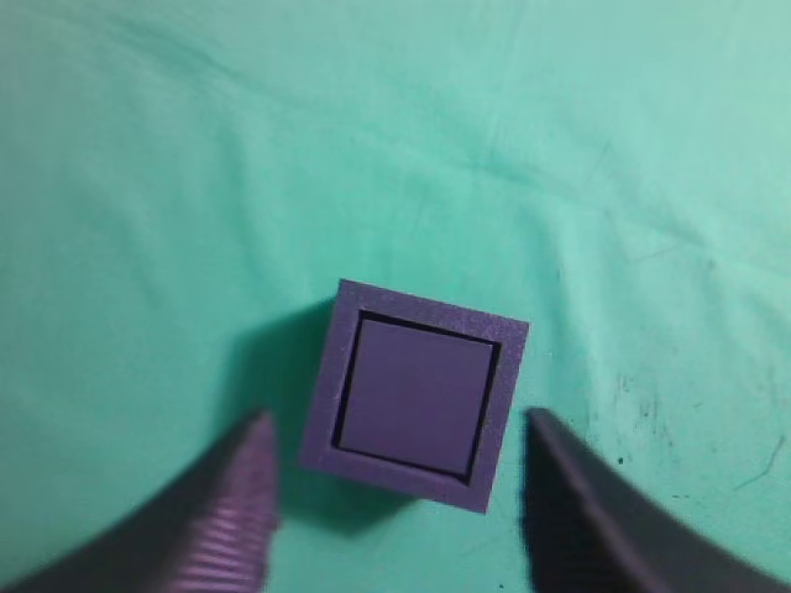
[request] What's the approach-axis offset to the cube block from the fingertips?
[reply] In the pointing direction, the distance still to close between the jaws and the cube block is 10.3 centimeters.
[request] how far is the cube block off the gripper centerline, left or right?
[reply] For the fingers to line up with the cube block, the hand should shift 1.1 centimeters to the right.
